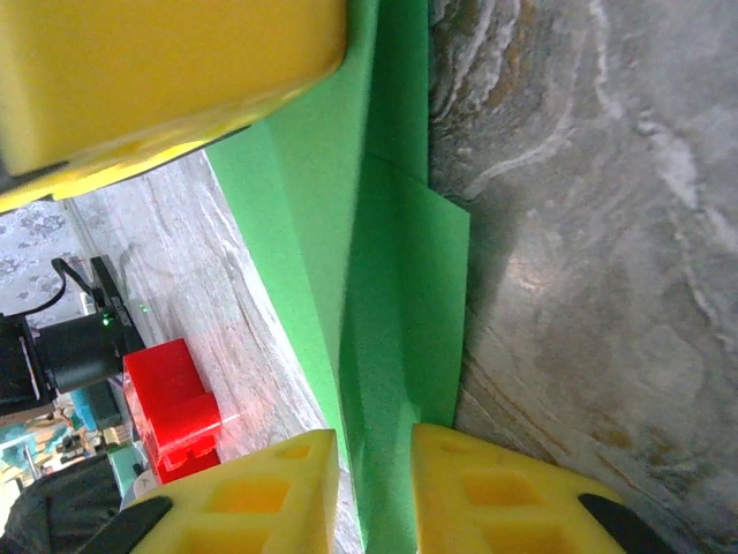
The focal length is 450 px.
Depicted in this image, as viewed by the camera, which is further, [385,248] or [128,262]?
[128,262]

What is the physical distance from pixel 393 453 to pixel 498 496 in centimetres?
3.3

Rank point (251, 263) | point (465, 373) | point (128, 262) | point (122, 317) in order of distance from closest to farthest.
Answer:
point (465, 373) < point (251, 263) < point (128, 262) < point (122, 317)

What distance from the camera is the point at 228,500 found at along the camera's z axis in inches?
2.77

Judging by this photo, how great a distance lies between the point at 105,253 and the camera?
0.425 metres

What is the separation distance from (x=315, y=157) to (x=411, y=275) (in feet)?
0.098

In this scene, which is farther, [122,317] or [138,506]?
[122,317]

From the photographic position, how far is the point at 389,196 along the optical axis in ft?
0.263

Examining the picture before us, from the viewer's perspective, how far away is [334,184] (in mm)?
87

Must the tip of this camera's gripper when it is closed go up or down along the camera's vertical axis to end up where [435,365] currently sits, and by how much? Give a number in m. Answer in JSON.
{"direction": "up", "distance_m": 0.019}

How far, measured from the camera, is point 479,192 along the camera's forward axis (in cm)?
7.0

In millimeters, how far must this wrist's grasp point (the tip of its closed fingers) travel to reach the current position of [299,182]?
58

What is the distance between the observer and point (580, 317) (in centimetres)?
6.2

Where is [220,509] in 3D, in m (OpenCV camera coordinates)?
(-0.023, 0.035, 0.068)

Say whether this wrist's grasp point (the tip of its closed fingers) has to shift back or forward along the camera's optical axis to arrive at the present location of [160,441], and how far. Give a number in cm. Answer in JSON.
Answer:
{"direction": "forward", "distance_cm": 12.8}

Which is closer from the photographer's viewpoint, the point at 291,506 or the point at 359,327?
the point at 291,506

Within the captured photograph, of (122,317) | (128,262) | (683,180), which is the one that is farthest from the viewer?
(122,317)

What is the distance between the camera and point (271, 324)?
0.492 feet

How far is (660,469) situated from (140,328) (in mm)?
396

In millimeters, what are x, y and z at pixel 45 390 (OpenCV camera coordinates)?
(-273, 95, 375)

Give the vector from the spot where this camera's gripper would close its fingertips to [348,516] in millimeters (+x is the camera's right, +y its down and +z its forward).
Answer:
(-8, 39, 47)

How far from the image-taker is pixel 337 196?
8.8 centimetres

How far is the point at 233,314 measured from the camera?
17.7cm

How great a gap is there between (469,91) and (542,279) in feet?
0.098

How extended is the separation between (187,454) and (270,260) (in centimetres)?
16.1

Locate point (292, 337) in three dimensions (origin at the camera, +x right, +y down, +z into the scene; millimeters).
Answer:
(-23, 18, 134)
